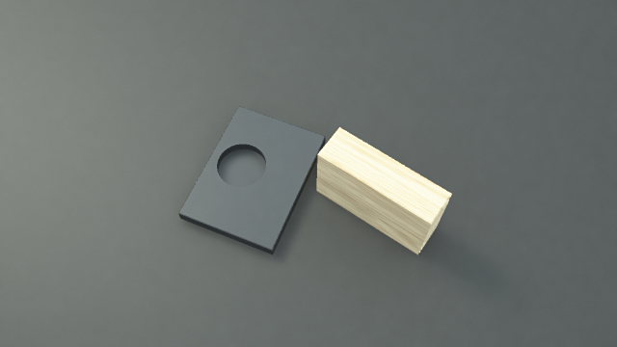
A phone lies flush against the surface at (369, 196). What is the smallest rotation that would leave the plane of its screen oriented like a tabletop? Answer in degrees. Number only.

90

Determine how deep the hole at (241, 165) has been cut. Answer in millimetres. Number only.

7

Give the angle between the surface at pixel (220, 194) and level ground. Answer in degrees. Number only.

0

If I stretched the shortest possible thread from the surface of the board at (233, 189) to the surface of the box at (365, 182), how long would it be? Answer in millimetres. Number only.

8

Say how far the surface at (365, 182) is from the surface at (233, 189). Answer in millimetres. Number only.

92

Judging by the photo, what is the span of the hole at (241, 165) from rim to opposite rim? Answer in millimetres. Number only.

32

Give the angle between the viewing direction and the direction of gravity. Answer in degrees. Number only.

28

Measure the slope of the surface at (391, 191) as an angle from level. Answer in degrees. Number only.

1

